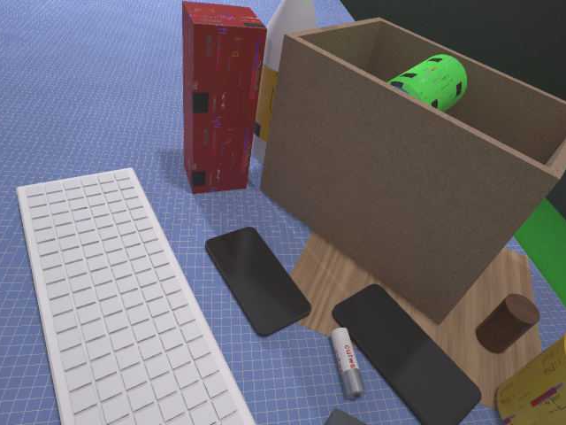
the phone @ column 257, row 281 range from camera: 43.3 centimeters
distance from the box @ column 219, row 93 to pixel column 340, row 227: 21.5 centimeters
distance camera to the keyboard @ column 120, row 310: 37.5 centimeters
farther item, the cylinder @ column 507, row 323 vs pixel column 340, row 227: Pixel column 340, row 227
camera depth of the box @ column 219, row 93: 44.1 centimeters
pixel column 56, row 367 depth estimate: 33.2 centimeters
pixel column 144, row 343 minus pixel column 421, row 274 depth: -6.8 centimeters
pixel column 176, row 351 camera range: 35.3 centimeters
